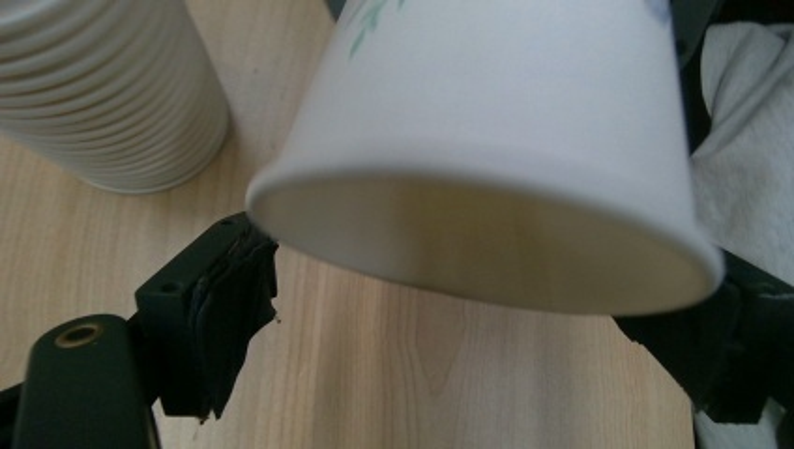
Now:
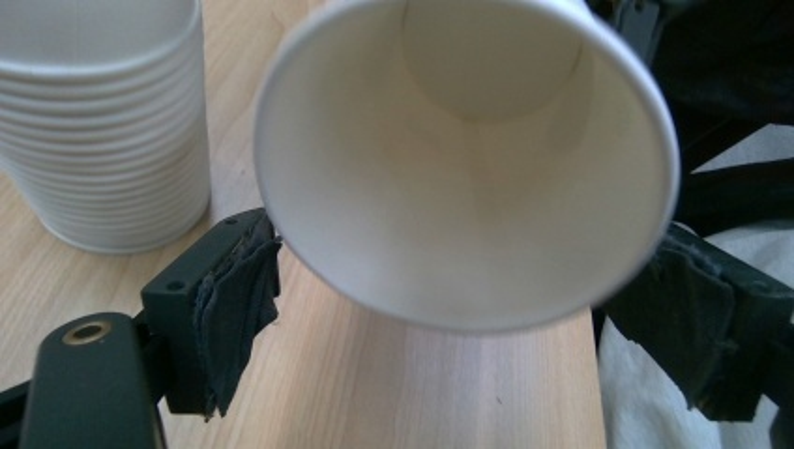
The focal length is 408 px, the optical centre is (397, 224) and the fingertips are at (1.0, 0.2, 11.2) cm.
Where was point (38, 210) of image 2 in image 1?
[63, 167]
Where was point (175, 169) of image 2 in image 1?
[177, 97]
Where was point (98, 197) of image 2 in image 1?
[111, 148]
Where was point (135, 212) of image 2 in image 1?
[155, 152]
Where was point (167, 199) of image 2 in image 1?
[183, 130]
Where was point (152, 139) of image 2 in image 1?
[140, 75]
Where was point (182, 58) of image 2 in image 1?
out of view
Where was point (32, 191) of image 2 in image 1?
[47, 154]
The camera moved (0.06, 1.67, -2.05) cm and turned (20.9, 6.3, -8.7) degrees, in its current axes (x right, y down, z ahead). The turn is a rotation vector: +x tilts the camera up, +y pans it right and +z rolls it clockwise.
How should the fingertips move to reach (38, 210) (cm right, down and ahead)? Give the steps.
In image 1: (63, 167)
Lens distortion: small
Corrected for the turn = (63, 167) rotated by (-20.9, -6.3, 8.7) degrees = (-14, 260)
Parallax in x = -14 - 38 = -52 px
Pixels from centre = -14 - 397 = -411 px
Depth = (focal length * move right - pixels from centre * move ahead) / parallax = (408 * 0.06 - (-411) * (-2.05)) / (-52) = (24.48 - 842.55) / (-52) = -818.07 / (-52) = 15.7 cm
Right of the camera ≈ -14.0 cm
Down from the camera ≈ -0.6 cm
Offset = (right, down, depth) - fingertips = (-14.0, -0.6, 15.7) - (1.0, 0.2, 11.2) = (-15.0, -0.8, 4.5) cm
Between the fingers? no
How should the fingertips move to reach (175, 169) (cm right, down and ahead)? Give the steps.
In image 1: (177, 97)
Lens distortion: small
Corrected for the turn = (177, 97) rotated by (-20.9, -6.3, 8.7) degrees = (142, 211)
Parallax in y = 211 - 169 = 42 px
Pixels from centre = 211 - 224 = -13 px
Depth = (focal length * move down - pixels from centre * move ahead) / parallax = (408 * 1.67 - (-13) * (-2.05)) / 42 = (681.36 - 26.65) / 42 = 654.71 / 42 = 15.6 cm
Right of the camera = (x - centre x) * depth / focal length = (175 - 397) * 15.6 / 408 = -8.5 cm
Down from the camera = (y - centre y) * depth / focal length = (169 - 224) * 15.6 / 408 = -2.1 cm
Offset = (right, down, depth) - fingertips = (-8.5, -2.1, 15.6) - (1.0, 0.2, 11.2) = (-9.5, -2.3, 4.4) cm
Between the fingers? no
